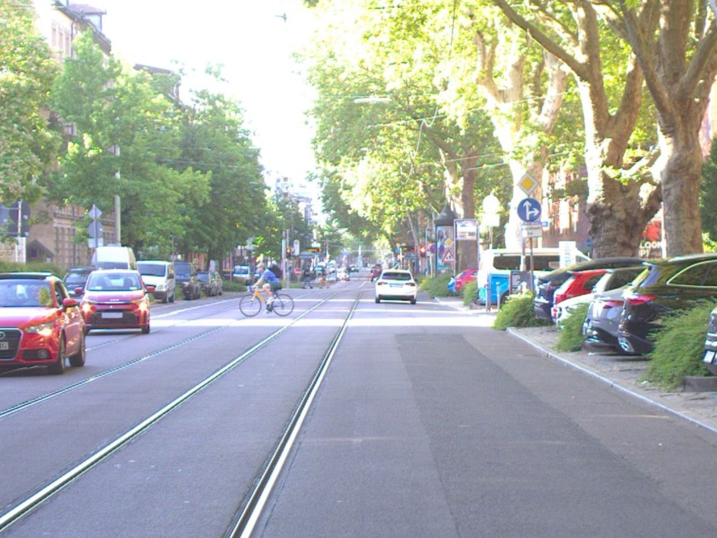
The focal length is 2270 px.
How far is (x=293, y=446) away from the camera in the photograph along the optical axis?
19.0 metres

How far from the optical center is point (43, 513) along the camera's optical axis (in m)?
14.1

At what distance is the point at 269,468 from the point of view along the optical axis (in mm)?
17029

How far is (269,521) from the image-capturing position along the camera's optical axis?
13771 millimetres

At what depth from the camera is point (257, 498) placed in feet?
48.6

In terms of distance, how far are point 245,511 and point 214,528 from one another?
43.2 inches

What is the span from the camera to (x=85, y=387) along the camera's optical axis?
28.2 metres

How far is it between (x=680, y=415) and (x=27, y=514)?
1113 centimetres

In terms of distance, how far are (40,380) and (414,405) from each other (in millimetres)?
6800

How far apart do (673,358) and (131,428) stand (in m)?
10.3

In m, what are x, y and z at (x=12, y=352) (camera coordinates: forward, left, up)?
(32.04, 4.88, -1.16)

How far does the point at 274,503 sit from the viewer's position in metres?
14.9

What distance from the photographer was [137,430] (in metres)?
20.9

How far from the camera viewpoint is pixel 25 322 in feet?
105

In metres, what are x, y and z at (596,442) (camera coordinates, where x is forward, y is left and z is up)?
(19.85, -2.08, -1.51)

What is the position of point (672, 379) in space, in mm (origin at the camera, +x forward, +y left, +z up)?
(29439, -4086, -1433)
